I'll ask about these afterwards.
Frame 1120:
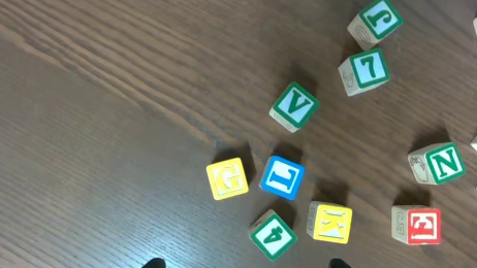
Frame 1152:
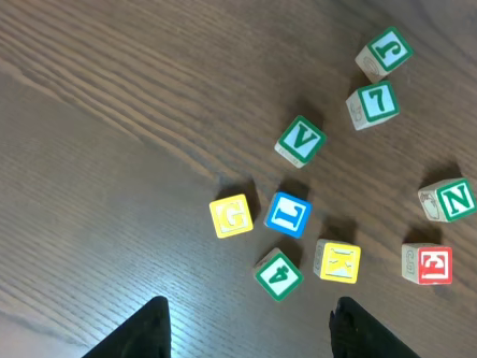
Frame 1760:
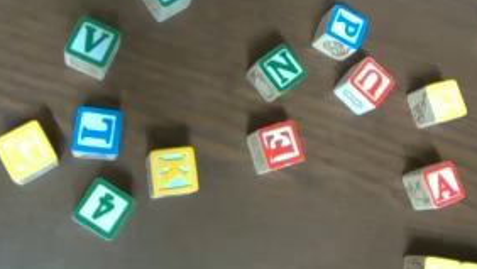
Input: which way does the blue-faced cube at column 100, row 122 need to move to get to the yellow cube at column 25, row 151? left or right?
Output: left
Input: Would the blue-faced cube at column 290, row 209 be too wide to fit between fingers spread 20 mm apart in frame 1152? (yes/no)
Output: yes
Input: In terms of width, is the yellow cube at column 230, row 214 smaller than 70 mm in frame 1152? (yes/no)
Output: yes
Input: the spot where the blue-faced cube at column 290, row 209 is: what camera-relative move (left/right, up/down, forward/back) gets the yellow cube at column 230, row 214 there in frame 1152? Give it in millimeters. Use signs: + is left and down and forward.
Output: [-49, -4, +1]
